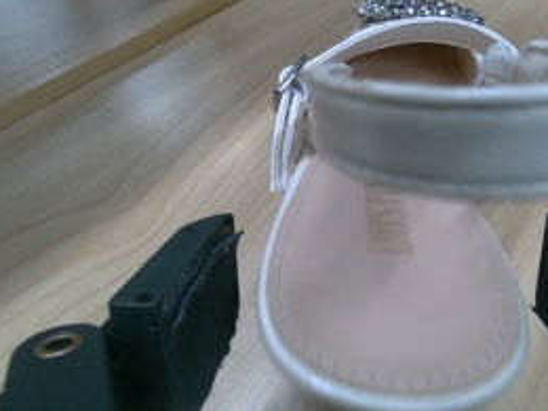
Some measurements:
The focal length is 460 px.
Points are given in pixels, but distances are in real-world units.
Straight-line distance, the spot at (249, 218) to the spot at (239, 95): 7.9 centimetres.
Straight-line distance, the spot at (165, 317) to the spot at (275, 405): 7.8 centimetres.
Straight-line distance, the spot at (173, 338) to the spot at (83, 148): 16.1 centimetres.
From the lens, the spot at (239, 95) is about 23.0 centimetres away.
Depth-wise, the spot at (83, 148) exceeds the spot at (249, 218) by 3.2 centimetres.
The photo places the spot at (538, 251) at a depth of 15.9 centimetres.
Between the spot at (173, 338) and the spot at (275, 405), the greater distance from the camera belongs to the spot at (275, 405).
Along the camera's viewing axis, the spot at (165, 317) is 6.9 centimetres out.
